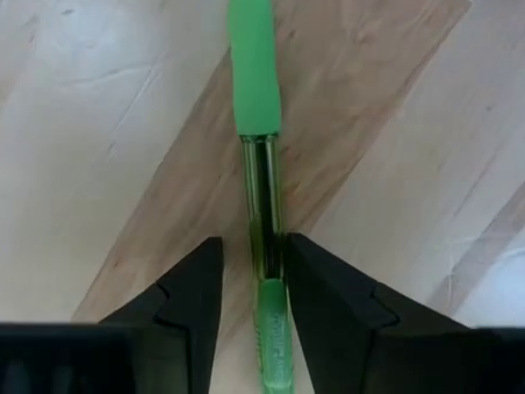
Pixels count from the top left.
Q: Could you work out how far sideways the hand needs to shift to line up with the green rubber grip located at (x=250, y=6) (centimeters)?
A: The lateral offset of the green rubber grip located at (x=250, y=6) from the gripper fingertips is 0.4 centimetres left.
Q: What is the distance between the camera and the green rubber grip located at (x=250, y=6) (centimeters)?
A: The z-distance from the camera to the green rubber grip located at (x=250, y=6) is 7.6 centimetres.
